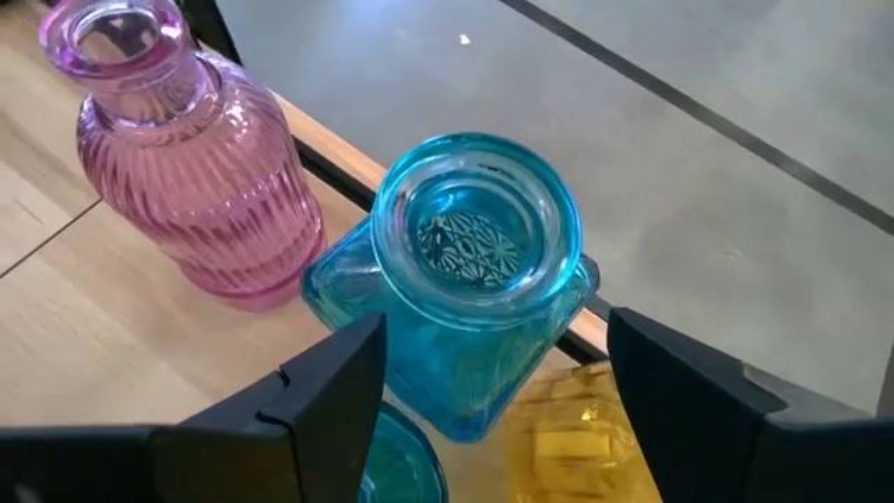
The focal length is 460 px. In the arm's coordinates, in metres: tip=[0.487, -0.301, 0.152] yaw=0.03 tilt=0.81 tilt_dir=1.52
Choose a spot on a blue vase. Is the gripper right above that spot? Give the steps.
Blue vase: at (461, 260)
Where the gripper would land: (499, 328)
Error right in the picture ≈ -0.011 m
Error up in the picture ≈ 0.012 m
Picture right, in the arm's axes = (cos(yaw), sin(yaw)) = (cos(0.03), sin(0.03)) = (1.000, 0.030)
Picture up, in the arm's axes = (-sin(yaw), cos(yaw)) = (-0.030, 1.000)
Move = error right × picture right + error up × picture up = -0.011 × (1.000, 0.030) + 0.012 × (-0.030, 1.000) = (-0.011, 0.012) m
New position = tip + move = (0.487, -0.301) + (-0.011, 0.012) = (0.476, -0.289) m
Distance to move = √((-0.011)² + 0.012²) = 0.016 m
Lined up (within 0.02 m)? 0.016 < 0.02, so yes
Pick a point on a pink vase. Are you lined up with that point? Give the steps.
Pink vase: at (185, 139)
Where the gripper would land: (499, 328)
Error right in the picture ≈ -0.087 m
Error up in the picture ≈ 0.053 m
Picture right, in the arm's axes = (cos(yaw), sin(yaw)) = (cos(0.03), sin(0.03)) = (1.000, 0.030)
Picture up, in the arm's axes = (-sin(yaw), cos(yaw)) = (-0.030, 1.000)
Move = error right × picture right + error up × picture up = -0.087 × (1.000, 0.030) + 0.053 × (-0.030, 1.000) = (-0.089, 0.050) m
New position = tip + move = (0.487, -0.301) + (-0.089, 0.050) = (0.398, -0.251) m
Distance to move = √((-0.089)² + 0.050²) = 0.102 m
Lined up (within 0.02 m)? 0.102 ≥ 0.02, so no
